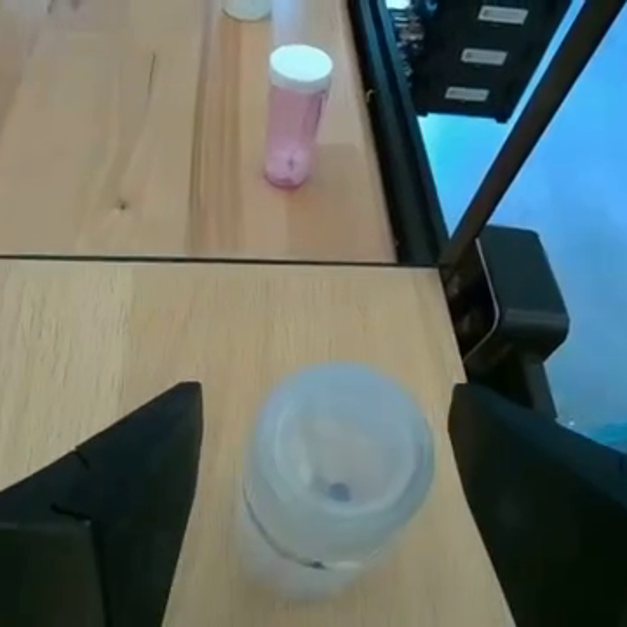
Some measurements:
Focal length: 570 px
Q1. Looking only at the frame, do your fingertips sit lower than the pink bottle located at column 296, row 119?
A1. yes

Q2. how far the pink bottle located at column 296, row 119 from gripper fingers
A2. around 17.4 cm

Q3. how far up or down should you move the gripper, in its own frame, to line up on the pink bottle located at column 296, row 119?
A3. 5.4 cm up

